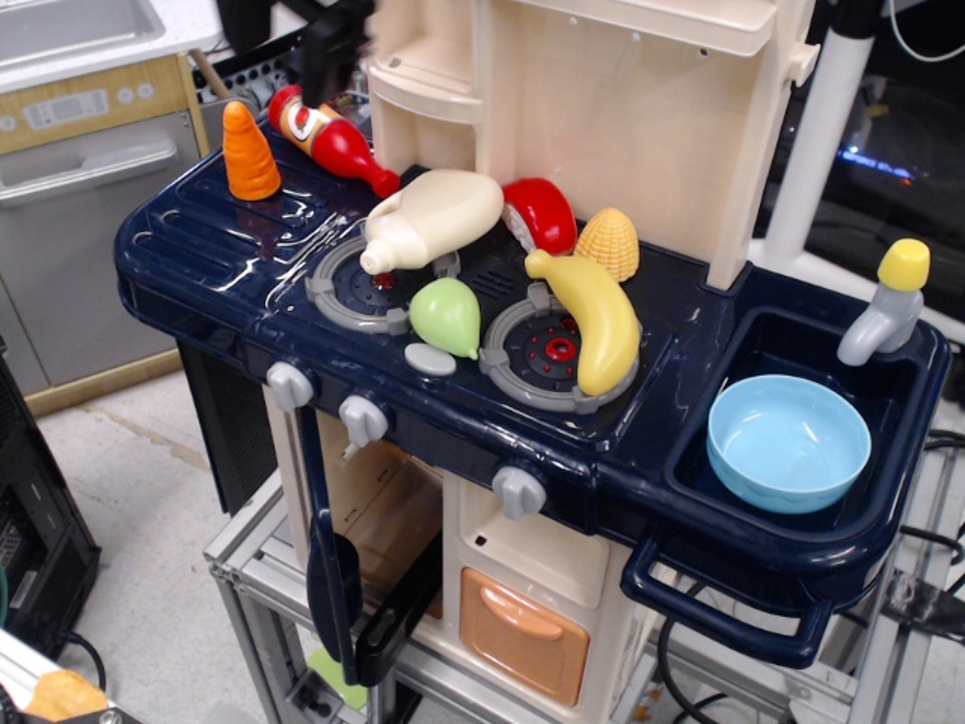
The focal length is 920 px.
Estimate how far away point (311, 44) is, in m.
0.42
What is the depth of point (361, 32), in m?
0.41
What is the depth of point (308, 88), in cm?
44.0
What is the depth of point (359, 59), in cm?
41.9
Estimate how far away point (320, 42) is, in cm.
41.3
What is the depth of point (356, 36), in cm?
41.3
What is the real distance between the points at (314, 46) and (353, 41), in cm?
1.9
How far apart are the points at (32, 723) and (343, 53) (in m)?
0.30
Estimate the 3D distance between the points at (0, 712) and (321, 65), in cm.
29.3
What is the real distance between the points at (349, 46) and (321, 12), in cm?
2.1
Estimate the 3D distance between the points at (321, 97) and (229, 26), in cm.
6.1
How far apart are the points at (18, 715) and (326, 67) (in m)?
0.29
